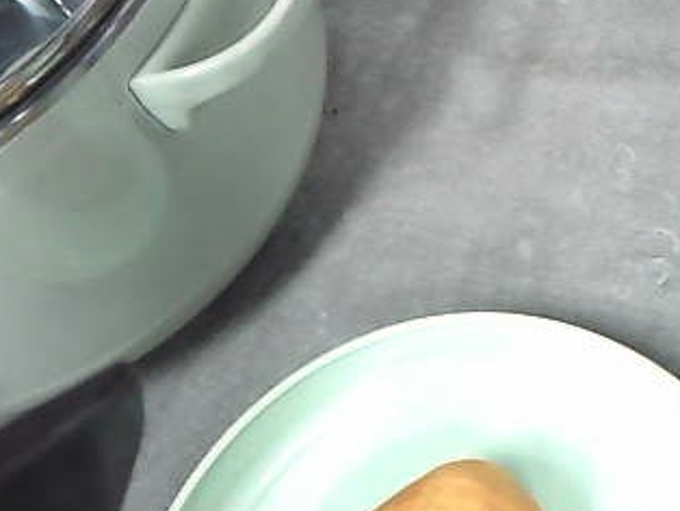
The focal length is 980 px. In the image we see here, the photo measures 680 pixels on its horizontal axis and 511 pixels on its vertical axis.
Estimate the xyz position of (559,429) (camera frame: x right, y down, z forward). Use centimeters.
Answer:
(7.0, 5.6, 31.4)

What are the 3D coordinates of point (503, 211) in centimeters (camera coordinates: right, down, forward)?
(6.1, -1.6, 36.2)

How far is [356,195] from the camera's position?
386mm

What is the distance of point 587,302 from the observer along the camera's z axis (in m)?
0.337

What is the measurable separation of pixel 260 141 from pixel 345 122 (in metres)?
0.081

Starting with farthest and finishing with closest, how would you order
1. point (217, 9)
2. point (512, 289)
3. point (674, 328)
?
point (512, 289)
point (674, 328)
point (217, 9)

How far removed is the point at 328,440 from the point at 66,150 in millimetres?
126

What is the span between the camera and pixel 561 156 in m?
0.365

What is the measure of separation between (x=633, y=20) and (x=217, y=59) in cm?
19.3

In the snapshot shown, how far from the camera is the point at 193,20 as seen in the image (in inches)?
11.30

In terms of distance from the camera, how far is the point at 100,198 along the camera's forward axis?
0.294m

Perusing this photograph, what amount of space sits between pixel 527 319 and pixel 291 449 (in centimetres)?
8.8

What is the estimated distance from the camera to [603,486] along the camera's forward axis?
0.304 metres

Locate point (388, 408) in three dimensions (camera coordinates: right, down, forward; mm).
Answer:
(16, 50, 332)

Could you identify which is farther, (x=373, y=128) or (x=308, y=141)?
(x=373, y=128)

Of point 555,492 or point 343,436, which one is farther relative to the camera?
point 343,436

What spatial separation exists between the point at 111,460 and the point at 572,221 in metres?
0.263

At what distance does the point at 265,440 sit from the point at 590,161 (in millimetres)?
153

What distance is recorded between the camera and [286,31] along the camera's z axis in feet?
0.906

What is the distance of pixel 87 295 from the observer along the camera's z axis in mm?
316

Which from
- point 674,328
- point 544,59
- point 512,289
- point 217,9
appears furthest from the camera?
point 544,59

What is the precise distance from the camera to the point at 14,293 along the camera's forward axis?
0.302 meters

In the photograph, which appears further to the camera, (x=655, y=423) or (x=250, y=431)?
(x=250, y=431)
